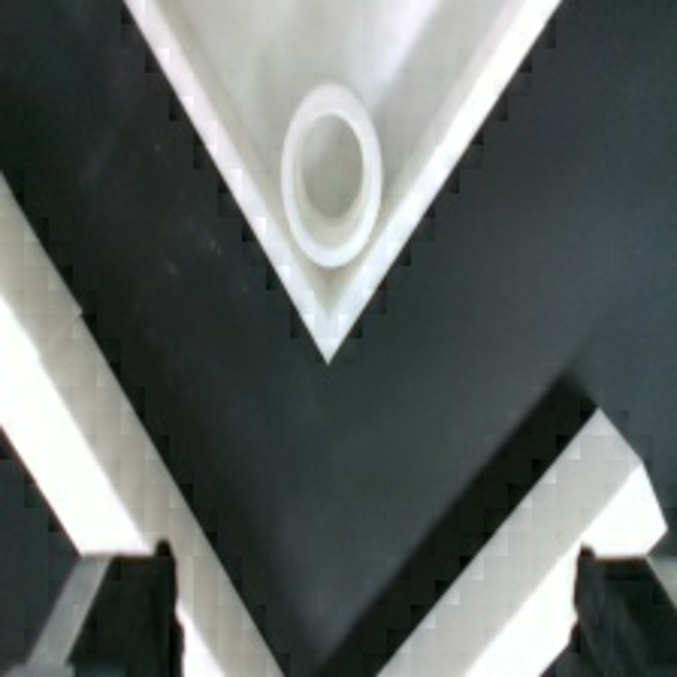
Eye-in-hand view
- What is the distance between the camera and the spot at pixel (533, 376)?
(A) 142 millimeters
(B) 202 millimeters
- B
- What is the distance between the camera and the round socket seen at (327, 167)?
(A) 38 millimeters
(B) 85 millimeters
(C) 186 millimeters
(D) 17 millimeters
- C
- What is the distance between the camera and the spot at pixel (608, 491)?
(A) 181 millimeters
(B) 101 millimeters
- A
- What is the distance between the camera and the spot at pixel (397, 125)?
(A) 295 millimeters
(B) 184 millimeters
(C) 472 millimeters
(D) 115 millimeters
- B
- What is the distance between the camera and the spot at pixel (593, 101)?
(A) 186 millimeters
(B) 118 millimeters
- A
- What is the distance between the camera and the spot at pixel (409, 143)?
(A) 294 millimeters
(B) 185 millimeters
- B
